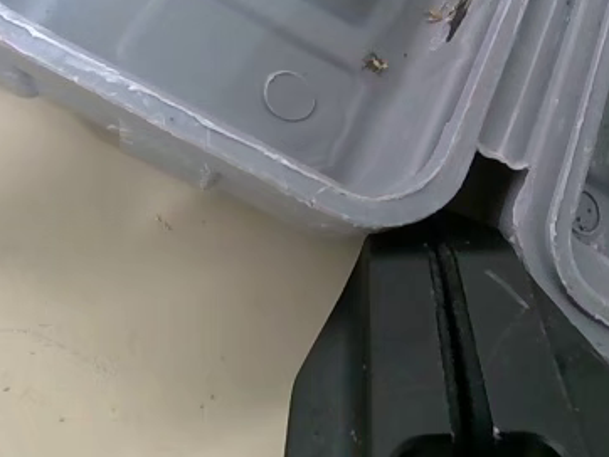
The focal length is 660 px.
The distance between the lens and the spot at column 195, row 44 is 100 mm.
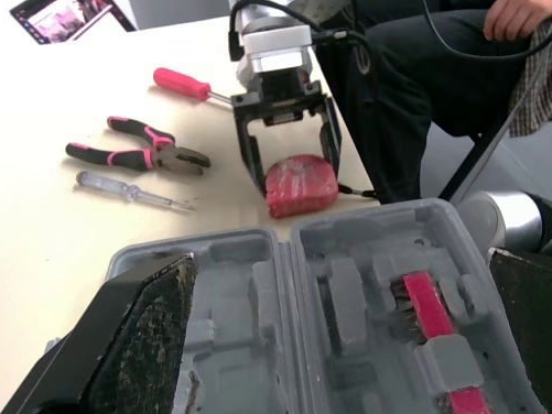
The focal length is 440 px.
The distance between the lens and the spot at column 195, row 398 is 224 mm.
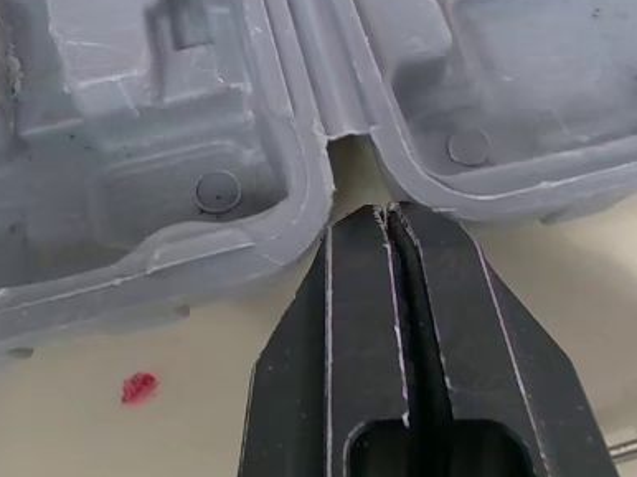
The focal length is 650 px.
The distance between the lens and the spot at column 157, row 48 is 104 mm.
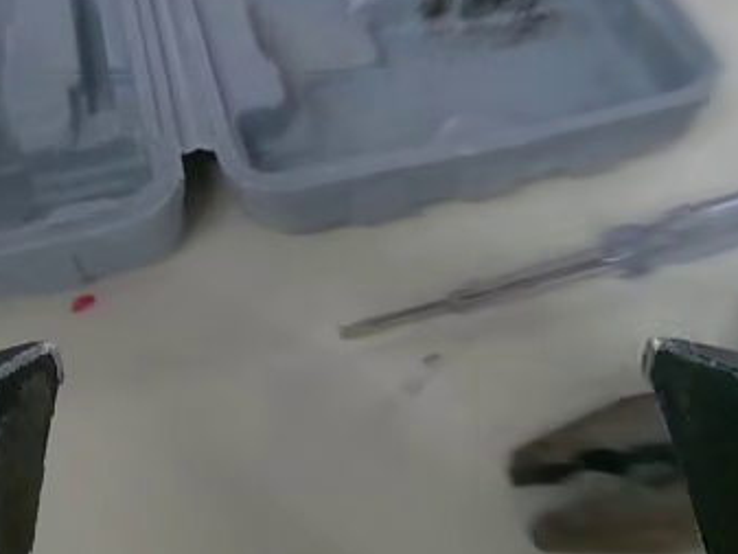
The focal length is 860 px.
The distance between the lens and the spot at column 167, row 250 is 198 mm.
